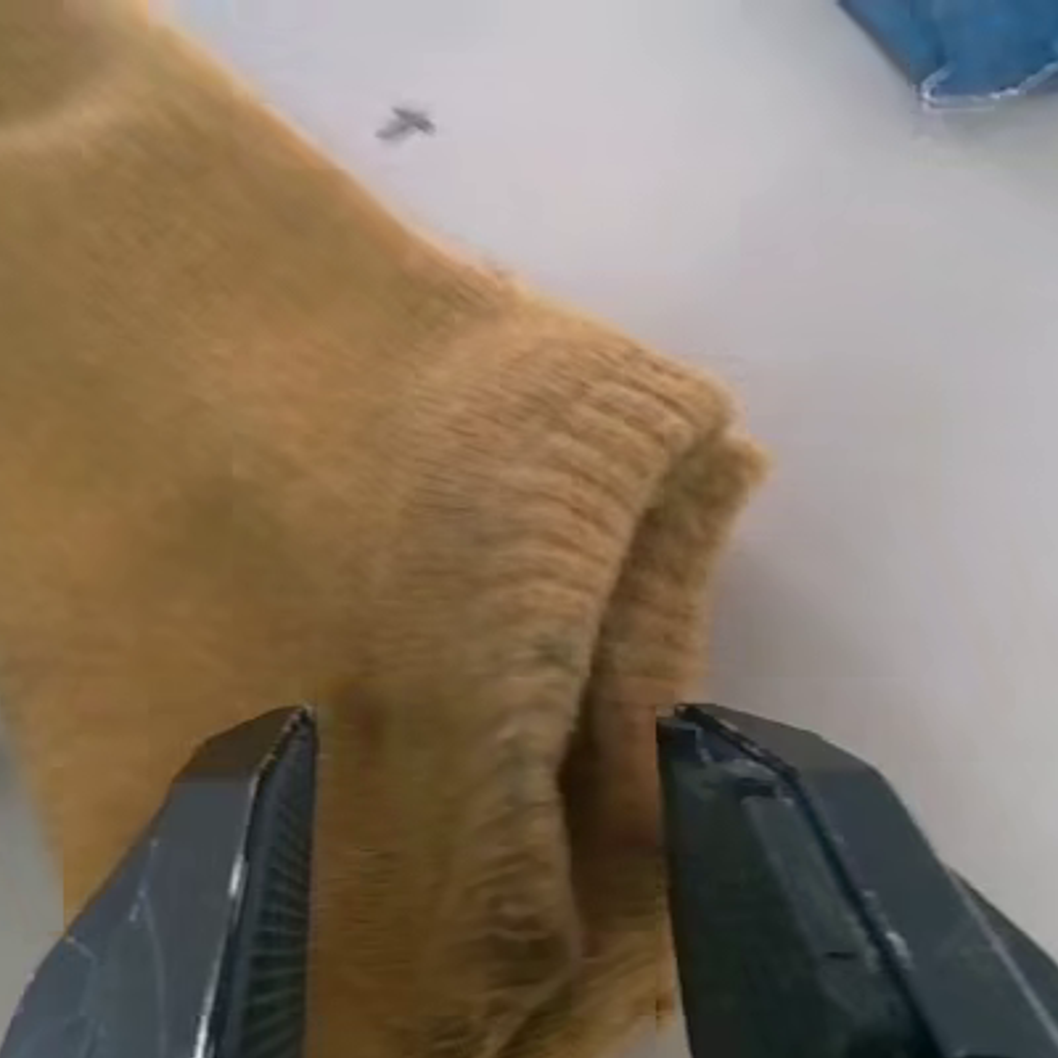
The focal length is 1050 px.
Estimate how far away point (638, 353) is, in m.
0.10
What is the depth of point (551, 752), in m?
0.09
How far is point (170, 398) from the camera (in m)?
0.13
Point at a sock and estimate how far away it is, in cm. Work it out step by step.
Location: (228, 456)
Edges: (30, 787), (402, 225)
Apparent span = √((402 - 30)² + (787 - 225)²) = 674 px
True span ≈ 8.0 cm
Distance = focal length · true span / apparent span = 1050 · 8.0 / 674 = 12.5 cm
